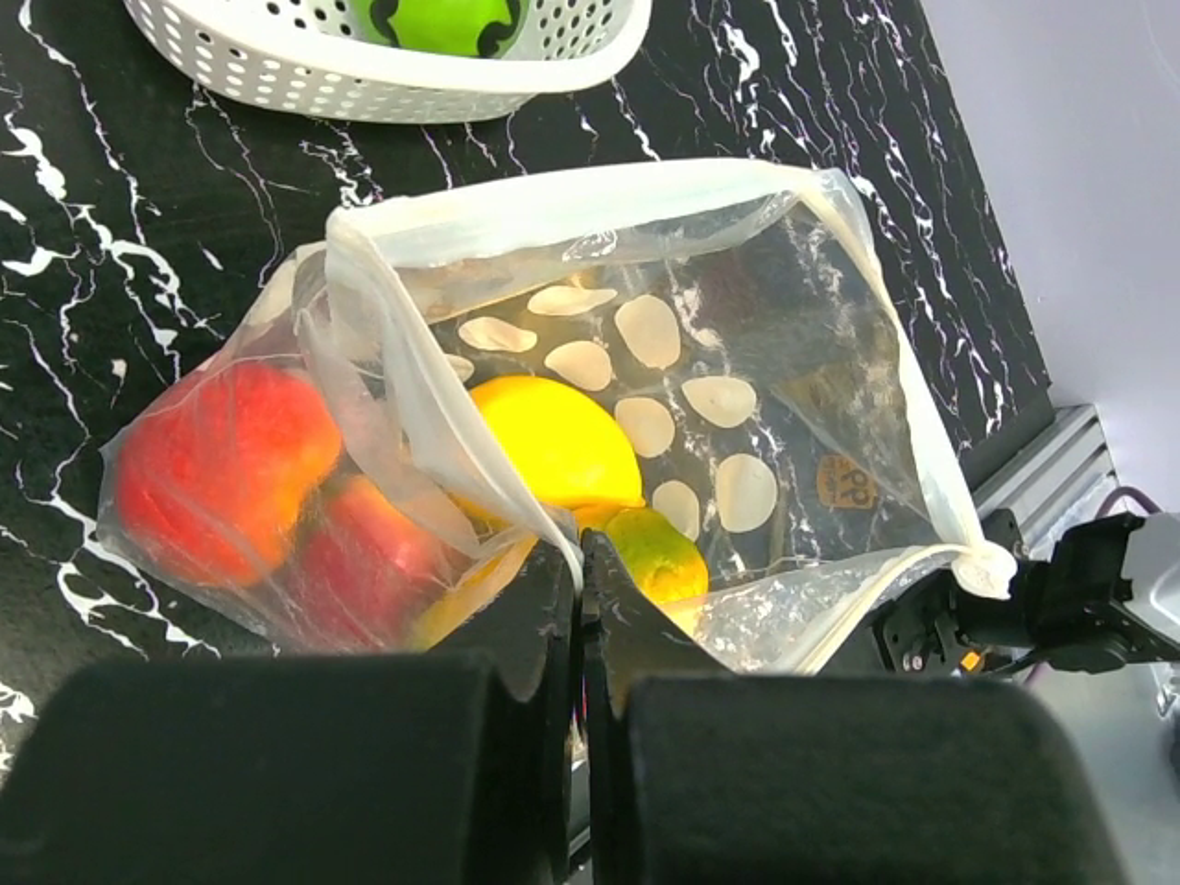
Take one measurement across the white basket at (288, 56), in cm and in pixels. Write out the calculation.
Physical size ≈ 19.1 cm
Edges: (172, 61), (627, 61)
Size in the image = 627 - 172 = 455 px
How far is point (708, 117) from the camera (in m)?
0.476
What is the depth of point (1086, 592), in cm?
43.5
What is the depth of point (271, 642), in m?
0.281
